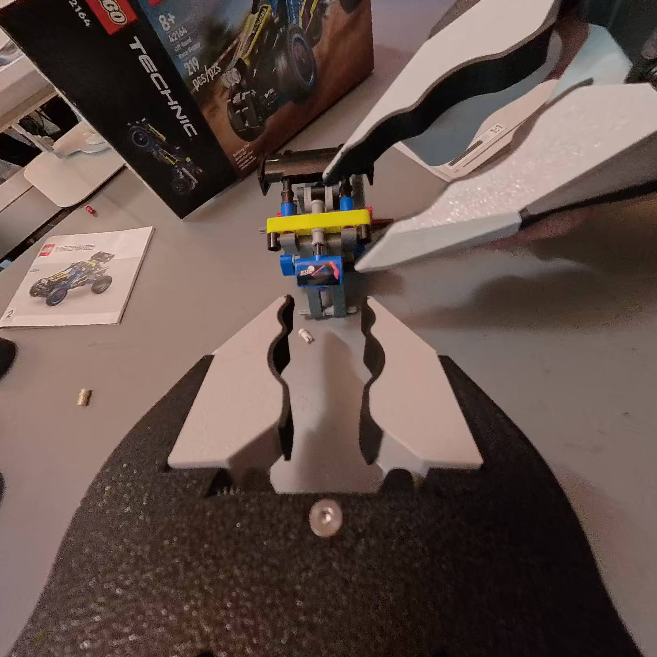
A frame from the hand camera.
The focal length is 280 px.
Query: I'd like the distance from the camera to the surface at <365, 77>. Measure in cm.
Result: approx. 29.5 centimetres
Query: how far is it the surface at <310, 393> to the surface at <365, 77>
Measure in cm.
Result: approx. 33.7 centimetres
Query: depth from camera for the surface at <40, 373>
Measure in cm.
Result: approx. 22.6 centimetres
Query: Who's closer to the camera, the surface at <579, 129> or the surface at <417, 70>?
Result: the surface at <579, 129>
